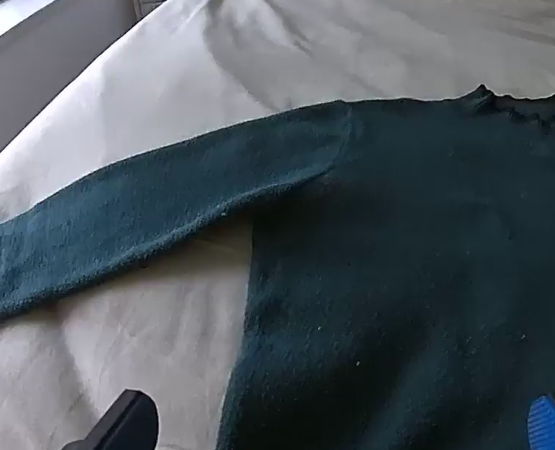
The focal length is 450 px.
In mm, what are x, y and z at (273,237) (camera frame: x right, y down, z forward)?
(-3, 8, 293)

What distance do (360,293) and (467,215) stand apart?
0.10m

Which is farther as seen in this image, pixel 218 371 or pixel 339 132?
pixel 339 132

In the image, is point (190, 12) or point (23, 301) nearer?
point (23, 301)

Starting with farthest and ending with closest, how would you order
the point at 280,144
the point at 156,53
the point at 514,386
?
the point at 156,53, the point at 280,144, the point at 514,386

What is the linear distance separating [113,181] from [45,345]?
5.95 inches

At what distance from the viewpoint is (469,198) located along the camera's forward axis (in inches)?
11.92

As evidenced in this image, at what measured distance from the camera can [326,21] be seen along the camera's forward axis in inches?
24.65

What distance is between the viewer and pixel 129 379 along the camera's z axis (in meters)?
0.24

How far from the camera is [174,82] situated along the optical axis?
0.50 metres

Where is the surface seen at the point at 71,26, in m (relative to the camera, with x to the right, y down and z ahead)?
(-0.795, -0.758, 1.495)

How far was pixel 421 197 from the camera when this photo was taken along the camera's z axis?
12.11 inches

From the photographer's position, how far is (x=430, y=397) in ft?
0.67

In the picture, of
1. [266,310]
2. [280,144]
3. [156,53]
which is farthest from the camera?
[156,53]

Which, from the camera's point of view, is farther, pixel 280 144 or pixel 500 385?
pixel 280 144

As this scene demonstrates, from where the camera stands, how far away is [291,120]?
1.296 feet

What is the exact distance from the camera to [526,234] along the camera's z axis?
272mm

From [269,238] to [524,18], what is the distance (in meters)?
0.70

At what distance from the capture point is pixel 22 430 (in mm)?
222

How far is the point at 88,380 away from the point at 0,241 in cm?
16.7

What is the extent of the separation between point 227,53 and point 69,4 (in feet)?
4.36

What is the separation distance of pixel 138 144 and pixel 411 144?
0.801ft

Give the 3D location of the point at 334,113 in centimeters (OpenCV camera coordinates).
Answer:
(4.9, -10.0, 39.7)
